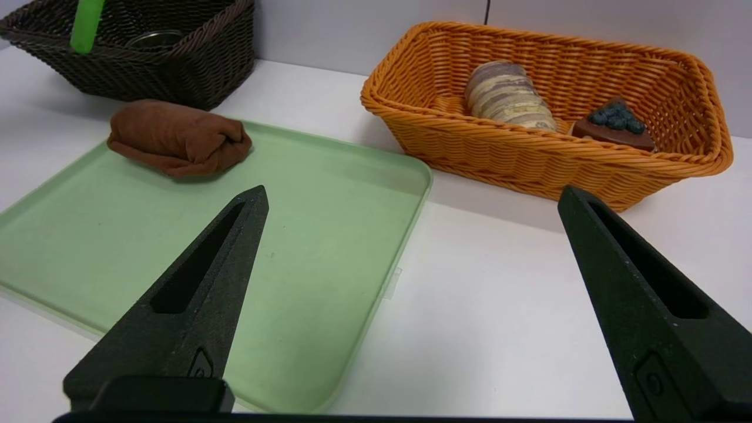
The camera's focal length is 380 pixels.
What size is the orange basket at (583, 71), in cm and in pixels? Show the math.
Actual size ≈ 29.3 cm
Edge pixels: (361, 94), (729, 140)
Size in the image = √((729 − 361)² + (140 − 94)²) = 371 px
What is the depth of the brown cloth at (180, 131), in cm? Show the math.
Actual size ≈ 7.4 cm
Edge pixels: (169, 176), (187, 107)
Size in the image = √((187 − 169)² + (176 − 107)²) = 71 px
Depth = focal length × actual size ÷ size in the image = 380 × 7.4 ÷ 71 = 39.6 cm
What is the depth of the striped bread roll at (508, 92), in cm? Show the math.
Actual size ≈ 8.2 cm
Edge pixels: (467, 84), (543, 100)
Size in the image = √((543 − 467)² + (100 − 84)²) = 78 px
Depth = focal length × actual size ÷ size in the image = 380 × 8.2 ÷ 78 = 39.9 cm
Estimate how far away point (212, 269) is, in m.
0.082
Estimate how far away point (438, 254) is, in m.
0.333
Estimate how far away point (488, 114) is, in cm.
38.8
